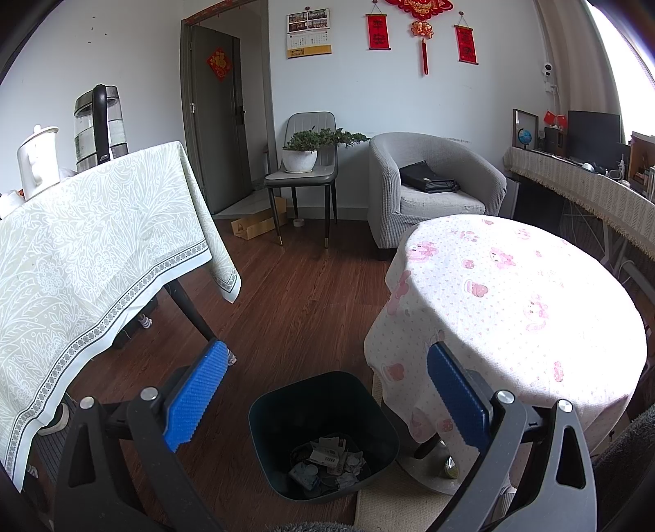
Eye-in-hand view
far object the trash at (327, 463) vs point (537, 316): the trash at (327, 463)
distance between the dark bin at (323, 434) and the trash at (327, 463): 0.09 m
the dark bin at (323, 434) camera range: 0.57 m
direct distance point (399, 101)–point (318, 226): 1.09 m
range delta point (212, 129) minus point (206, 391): 1.92 m
